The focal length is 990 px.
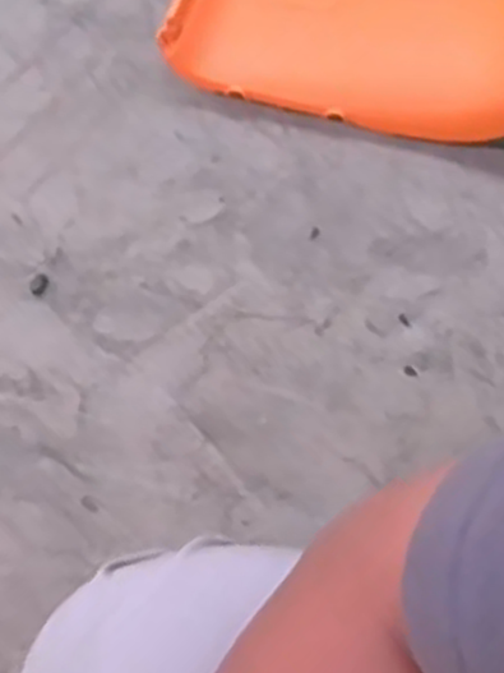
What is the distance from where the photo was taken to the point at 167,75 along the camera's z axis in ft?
4.26

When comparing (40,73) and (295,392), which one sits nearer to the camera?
(295,392)

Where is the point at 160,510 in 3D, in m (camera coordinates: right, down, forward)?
(-0.091, 0.173, 0.980)

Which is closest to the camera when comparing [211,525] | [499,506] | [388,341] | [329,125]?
[499,506]

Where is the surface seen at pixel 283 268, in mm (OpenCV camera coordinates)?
(38, -77, 1140)

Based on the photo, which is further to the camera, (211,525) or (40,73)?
(40,73)

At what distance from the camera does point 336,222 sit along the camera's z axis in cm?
118.6

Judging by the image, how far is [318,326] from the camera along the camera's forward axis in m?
1.10

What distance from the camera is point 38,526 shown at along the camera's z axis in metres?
0.97

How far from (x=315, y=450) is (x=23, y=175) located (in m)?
0.50

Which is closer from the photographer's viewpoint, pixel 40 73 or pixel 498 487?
pixel 498 487

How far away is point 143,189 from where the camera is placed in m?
1.20

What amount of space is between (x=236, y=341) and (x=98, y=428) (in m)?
0.18

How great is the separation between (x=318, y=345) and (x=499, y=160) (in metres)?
0.37

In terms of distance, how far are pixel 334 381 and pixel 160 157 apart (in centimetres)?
37.5

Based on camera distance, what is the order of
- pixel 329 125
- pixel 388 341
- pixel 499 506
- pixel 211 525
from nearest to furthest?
pixel 499 506 → pixel 211 525 → pixel 388 341 → pixel 329 125

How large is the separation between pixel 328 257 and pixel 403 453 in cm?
26.1

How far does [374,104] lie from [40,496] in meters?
0.63

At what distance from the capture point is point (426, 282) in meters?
1.14

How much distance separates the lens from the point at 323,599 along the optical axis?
1.021 feet

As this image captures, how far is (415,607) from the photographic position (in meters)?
0.29

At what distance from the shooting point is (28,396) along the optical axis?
1.05 metres

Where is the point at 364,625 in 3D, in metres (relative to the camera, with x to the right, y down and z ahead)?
(0.035, 0.090, 0.303)
